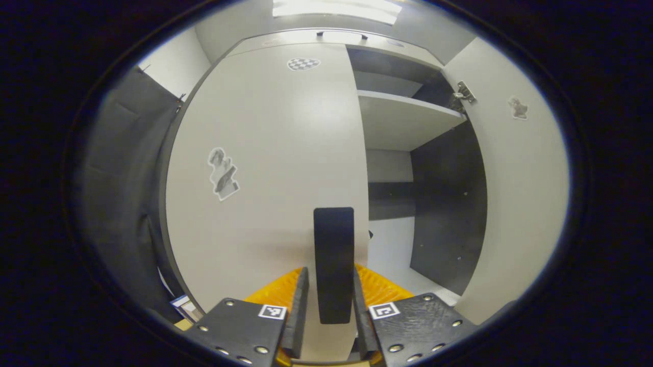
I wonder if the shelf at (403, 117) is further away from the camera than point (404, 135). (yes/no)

No

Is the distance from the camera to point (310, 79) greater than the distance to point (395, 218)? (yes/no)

No

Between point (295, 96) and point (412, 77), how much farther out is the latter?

32 millimeters

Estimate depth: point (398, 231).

342 millimeters

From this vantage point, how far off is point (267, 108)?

167 millimeters

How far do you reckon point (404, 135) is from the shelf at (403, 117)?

70 millimeters

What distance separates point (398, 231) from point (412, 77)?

374 millimeters

